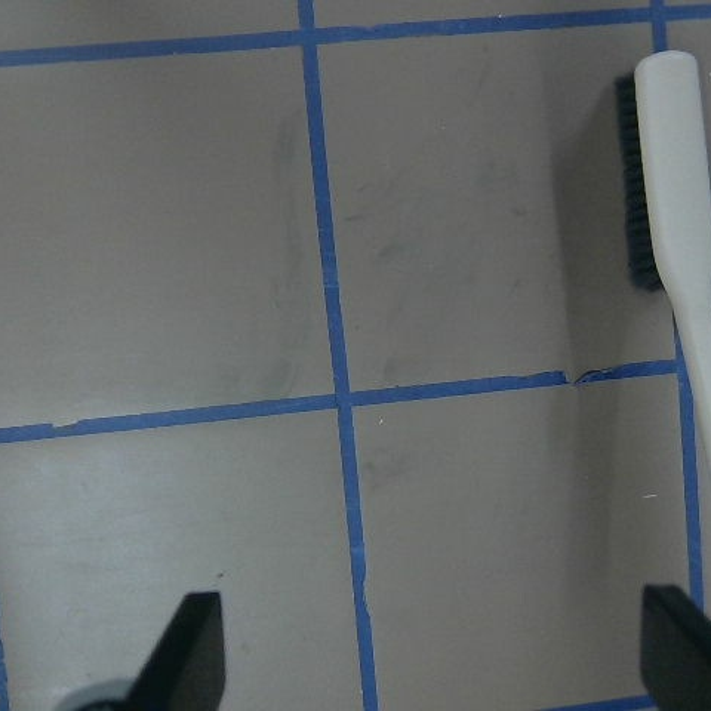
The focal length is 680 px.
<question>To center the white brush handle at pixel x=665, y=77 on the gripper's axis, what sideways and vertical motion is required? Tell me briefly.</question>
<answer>It's 16 cm to the right and 20 cm up.</answer>
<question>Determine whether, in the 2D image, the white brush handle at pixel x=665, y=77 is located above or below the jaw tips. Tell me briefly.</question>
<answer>In the 2D image, the white brush handle at pixel x=665, y=77 is above the jaw tips.</answer>
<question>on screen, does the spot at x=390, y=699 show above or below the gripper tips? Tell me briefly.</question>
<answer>In the 2D image, the spot at x=390, y=699 is below the gripper tips.</answer>
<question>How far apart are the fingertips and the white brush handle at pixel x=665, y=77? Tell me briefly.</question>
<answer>Looks like 38 cm.</answer>
